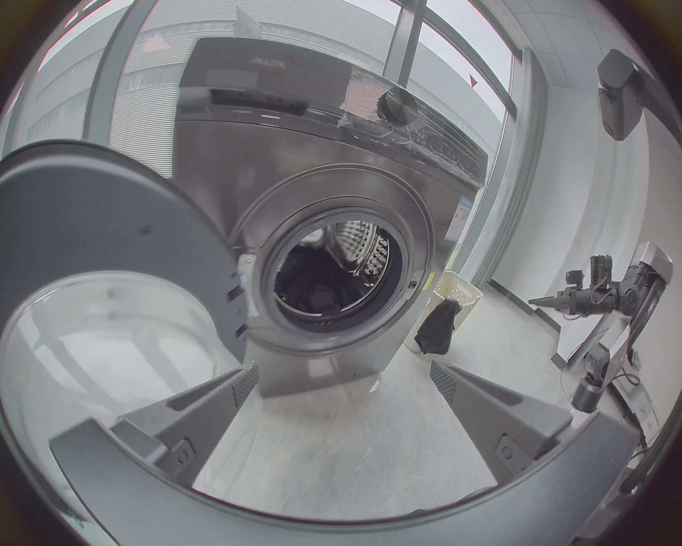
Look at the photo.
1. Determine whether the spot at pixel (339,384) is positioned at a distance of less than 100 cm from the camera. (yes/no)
yes
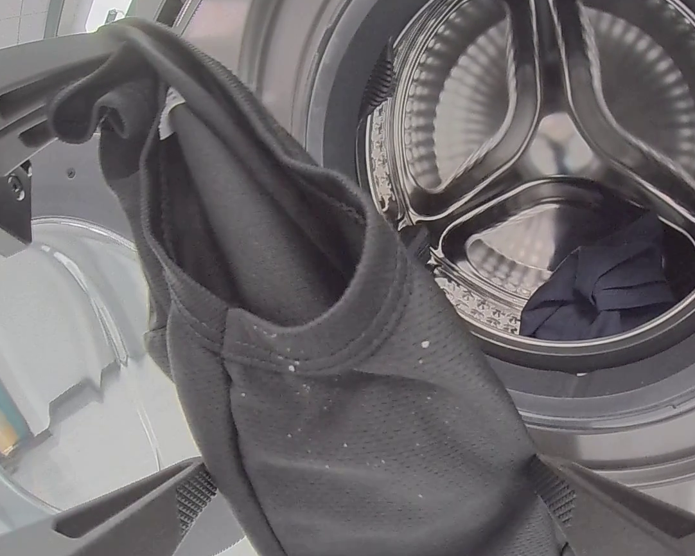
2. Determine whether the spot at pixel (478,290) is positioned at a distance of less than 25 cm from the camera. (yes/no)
no
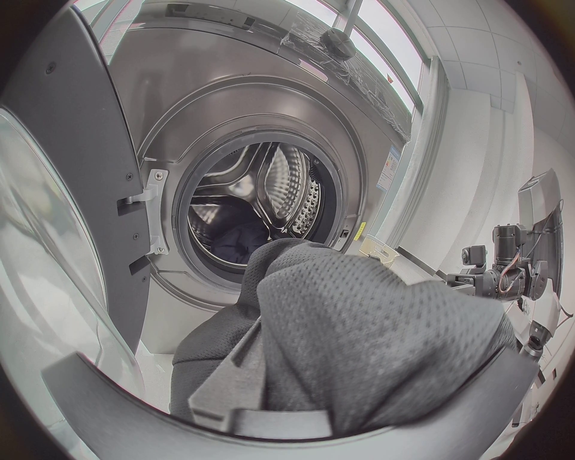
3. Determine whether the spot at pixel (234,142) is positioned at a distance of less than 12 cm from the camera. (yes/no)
no
